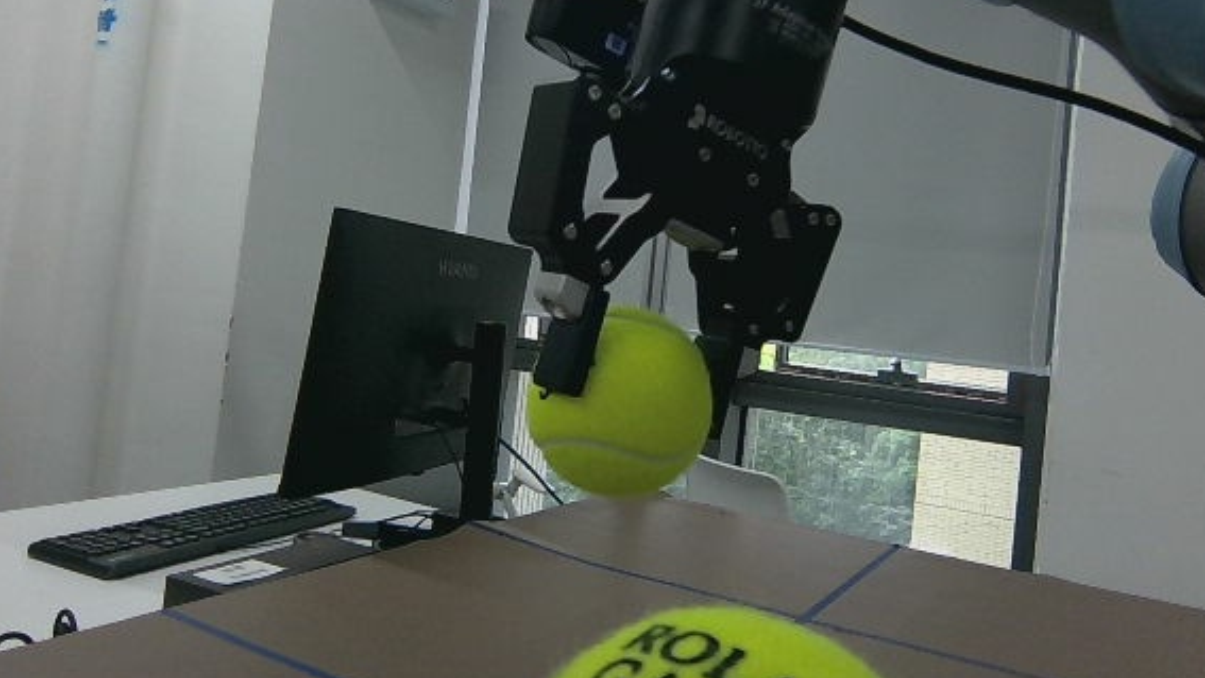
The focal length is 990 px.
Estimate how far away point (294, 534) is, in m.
1.397
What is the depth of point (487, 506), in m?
1.272
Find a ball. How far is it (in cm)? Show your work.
Position in the image: (628, 436)
Edge pixels: (560, 472), (694, 345)
Size in the image = √((694 - 560)² + (472 - 345)²) = 185 px
Actual size ≈ 6.2 cm
Distance from the camera = focal length × actual size / size in the image = 990 × 6.2 / 185 = 33.2 cm
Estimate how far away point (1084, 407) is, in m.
2.334
